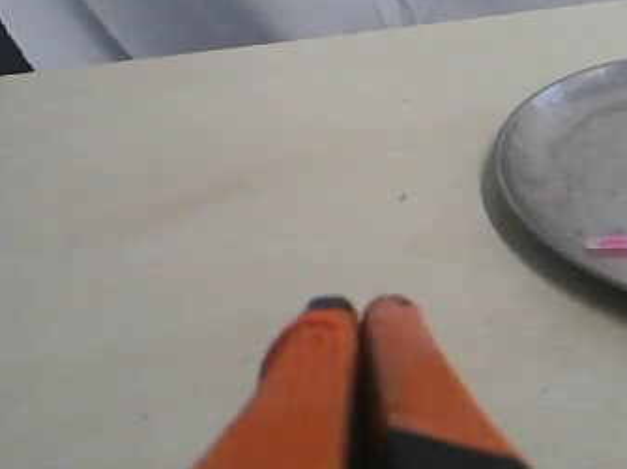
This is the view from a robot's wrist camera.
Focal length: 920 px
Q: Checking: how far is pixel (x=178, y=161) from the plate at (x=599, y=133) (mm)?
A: 249
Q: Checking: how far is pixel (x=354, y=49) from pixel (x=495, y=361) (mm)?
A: 352
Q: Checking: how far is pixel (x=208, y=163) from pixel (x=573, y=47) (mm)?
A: 273
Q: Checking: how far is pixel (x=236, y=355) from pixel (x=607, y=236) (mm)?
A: 181
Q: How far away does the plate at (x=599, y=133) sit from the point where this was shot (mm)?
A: 514
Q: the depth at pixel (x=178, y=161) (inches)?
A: 22.1
